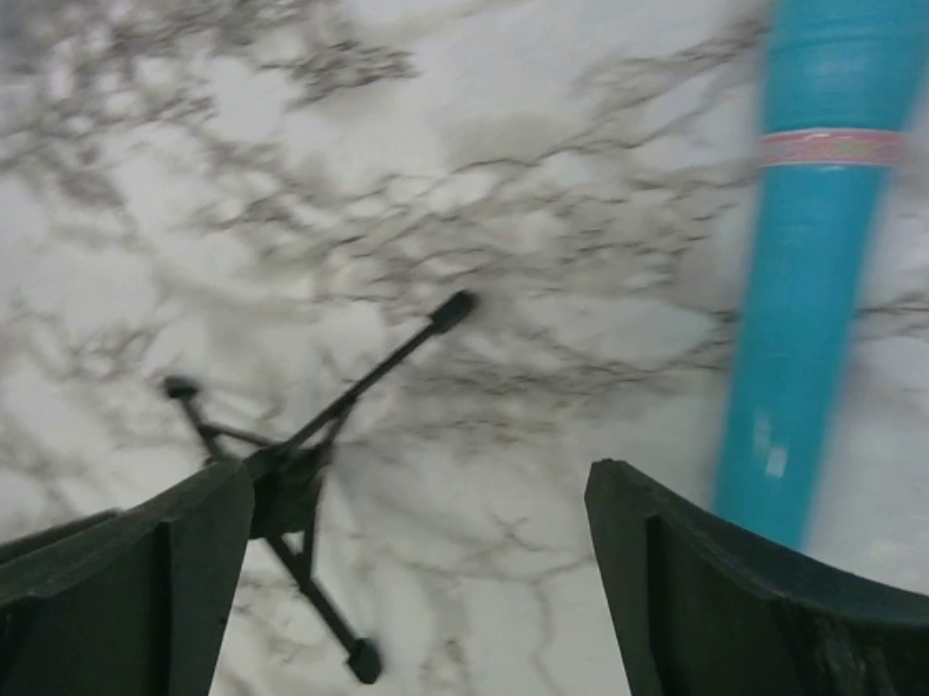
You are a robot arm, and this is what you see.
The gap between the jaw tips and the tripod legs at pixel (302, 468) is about 15.8 cm.
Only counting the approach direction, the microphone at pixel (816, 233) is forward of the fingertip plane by 7.3 cm.
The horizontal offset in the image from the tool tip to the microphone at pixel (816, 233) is 11.4 cm right.
